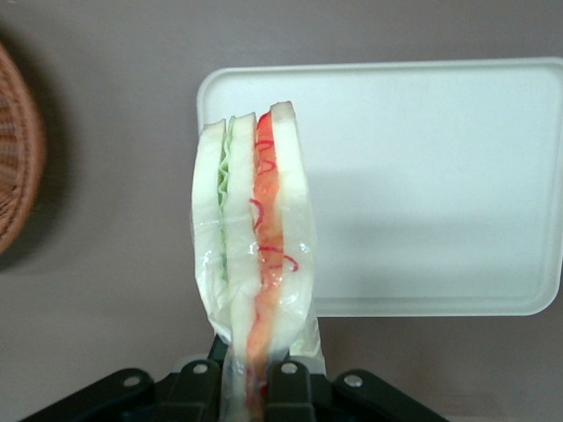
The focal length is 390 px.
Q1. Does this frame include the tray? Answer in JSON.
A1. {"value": true}

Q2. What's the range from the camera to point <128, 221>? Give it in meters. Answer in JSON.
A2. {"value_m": 0.430}

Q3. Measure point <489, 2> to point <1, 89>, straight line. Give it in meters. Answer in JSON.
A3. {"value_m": 0.491}

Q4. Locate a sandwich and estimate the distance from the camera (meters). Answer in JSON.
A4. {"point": [253, 250], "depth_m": 0.130}

